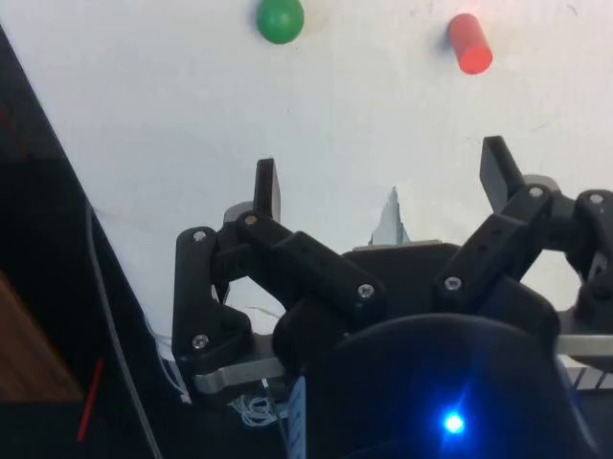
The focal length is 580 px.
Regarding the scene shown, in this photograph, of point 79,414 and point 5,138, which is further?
point 5,138

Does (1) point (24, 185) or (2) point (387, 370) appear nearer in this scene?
(2) point (387, 370)

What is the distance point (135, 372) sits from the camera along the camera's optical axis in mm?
1135

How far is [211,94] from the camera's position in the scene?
1.983ft

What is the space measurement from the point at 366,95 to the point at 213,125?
168mm

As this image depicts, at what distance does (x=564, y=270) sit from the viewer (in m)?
0.80

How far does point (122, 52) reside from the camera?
57.1cm

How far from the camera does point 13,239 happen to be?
134.2 cm

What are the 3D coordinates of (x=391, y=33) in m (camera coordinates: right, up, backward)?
(0.078, 0.195, -0.555)

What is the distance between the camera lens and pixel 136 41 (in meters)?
0.56

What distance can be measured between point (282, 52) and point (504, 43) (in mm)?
213

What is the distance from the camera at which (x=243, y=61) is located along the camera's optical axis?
0.58 meters

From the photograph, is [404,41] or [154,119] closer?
[404,41]

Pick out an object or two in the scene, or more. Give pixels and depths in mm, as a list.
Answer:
- upright red cylinder (470, 43): 508 mm
- cloth (389, 217): 727 mm
- green ball (280, 18): 505 mm

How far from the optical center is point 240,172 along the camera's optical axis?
682 mm

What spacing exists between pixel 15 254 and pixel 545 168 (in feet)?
3.74

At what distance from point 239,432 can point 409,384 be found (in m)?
1.03

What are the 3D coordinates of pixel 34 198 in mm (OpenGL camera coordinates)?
(-652, 99, -1401)
